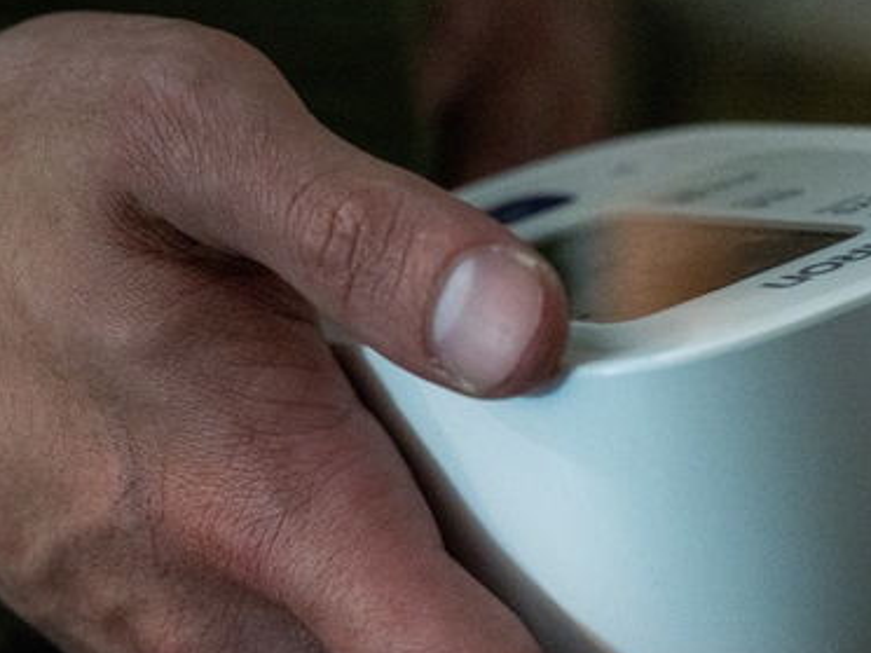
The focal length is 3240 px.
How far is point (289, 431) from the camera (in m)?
0.452
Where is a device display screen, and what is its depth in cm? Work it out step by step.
Pixel: (670, 258)
Endpoints: (558, 272), (858, 232)
Size in the image = sqrt((858 - 558)^2 + (272 - 232)^2) = 303 px
Real size: about 4.4 cm
Distance = focal length * real size / size in the image = 3240 * 4.4 / 303 = 47.0 cm
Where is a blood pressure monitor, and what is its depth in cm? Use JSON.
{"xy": [827, 436], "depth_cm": 42.8}
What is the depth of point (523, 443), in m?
0.441
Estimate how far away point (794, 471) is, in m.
0.428
